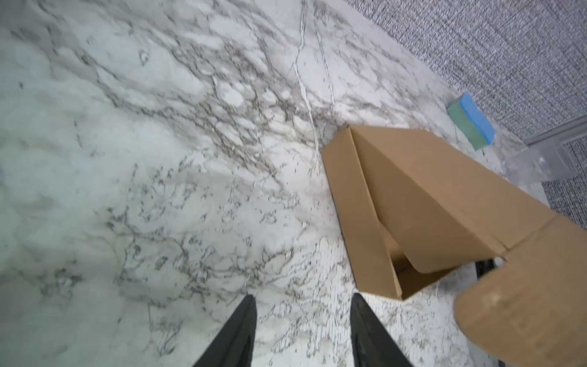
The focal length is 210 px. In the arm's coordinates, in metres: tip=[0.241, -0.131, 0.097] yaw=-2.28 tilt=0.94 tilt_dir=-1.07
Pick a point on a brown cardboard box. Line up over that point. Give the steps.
Brown cardboard box: at (413, 196)
Spot straight below the gripper: (250, 295)
Error right in the picture ≈ 0.098 m
Error up in the picture ≈ 0.067 m
Picture right, in the arm's axes = (cos(yaw), sin(yaw)) = (cos(-2.28), sin(-2.28)) = (-0.651, -0.759)
Picture up, in the arm's axes = (-sin(yaw), cos(yaw)) = (0.759, -0.651)
Move = error right × picture right + error up × picture up = 0.098 × (-0.651, -0.759) + 0.067 × (0.759, -0.651) = (-0.013, -0.118) m
New position = tip + move = (0.241, -0.131) + (-0.013, -0.118) = (0.228, -0.249) m
Distance to move = √((-0.013)² + (-0.118)²) = 0.119 m
Lined up to begin with (within 0.02 m)? 0.119 ≥ 0.02, so no
